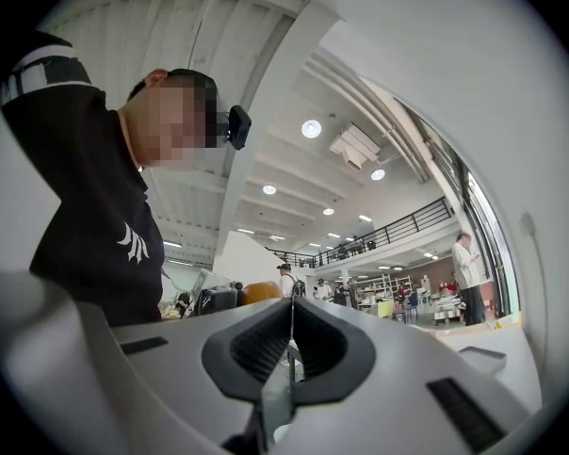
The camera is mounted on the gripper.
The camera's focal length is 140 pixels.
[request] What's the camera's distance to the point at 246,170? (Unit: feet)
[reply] 5.1
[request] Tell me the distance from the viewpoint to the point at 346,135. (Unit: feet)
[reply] 11.4
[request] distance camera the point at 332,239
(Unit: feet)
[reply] 22.9
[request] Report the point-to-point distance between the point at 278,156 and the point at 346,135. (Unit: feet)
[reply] 7.2
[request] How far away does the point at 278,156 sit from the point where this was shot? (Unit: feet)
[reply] 14.3
